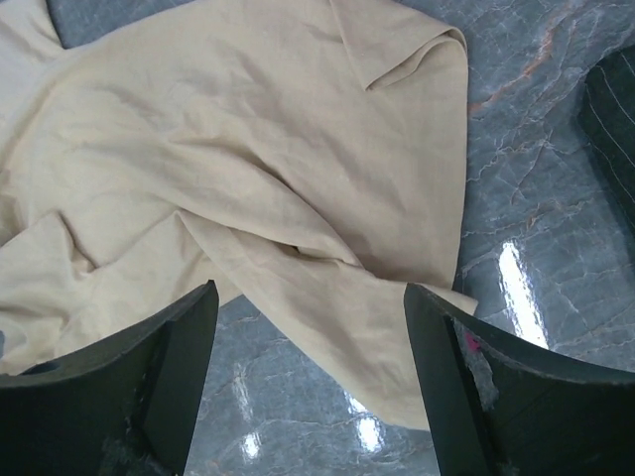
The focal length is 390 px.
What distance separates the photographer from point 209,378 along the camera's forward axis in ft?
1.195

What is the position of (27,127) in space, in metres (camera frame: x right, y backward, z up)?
(-0.337, -0.449, 0.130)

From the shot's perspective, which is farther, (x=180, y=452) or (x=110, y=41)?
(x=110, y=41)

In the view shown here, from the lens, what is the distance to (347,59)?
0.305m

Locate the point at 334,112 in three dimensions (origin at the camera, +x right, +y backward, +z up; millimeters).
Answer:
(15, -310, 101)

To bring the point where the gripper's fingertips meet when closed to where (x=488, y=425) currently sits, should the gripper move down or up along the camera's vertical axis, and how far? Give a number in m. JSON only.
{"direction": "down", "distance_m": 0.018}

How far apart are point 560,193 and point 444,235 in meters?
0.079

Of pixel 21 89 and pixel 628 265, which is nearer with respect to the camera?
pixel 628 265

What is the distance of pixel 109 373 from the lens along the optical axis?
7.2 cm

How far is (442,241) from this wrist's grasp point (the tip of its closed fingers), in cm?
16.3

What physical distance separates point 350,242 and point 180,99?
0.705 feet

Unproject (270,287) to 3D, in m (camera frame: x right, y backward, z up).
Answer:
(-0.035, -0.299, -0.037)

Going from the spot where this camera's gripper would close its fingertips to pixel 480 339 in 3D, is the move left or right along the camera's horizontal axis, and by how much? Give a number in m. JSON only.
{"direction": "right", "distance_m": 0.040}

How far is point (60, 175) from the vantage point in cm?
43.1

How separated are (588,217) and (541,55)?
0.113m

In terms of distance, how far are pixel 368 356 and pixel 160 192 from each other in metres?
0.239

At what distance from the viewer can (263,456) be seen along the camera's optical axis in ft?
1.134

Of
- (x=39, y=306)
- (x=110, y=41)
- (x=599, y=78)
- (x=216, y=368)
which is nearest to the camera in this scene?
(x=599, y=78)

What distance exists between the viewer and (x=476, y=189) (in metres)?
0.274

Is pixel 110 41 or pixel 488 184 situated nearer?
pixel 488 184

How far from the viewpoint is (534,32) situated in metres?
0.258

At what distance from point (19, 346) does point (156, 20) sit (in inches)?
14.82

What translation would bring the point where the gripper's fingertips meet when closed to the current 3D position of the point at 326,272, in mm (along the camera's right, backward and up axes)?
(10, -149, -5)

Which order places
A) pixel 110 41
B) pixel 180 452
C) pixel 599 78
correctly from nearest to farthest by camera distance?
pixel 180 452 → pixel 599 78 → pixel 110 41

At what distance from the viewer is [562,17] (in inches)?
9.91

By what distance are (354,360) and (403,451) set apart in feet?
0.299

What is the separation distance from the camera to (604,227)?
24.7 centimetres
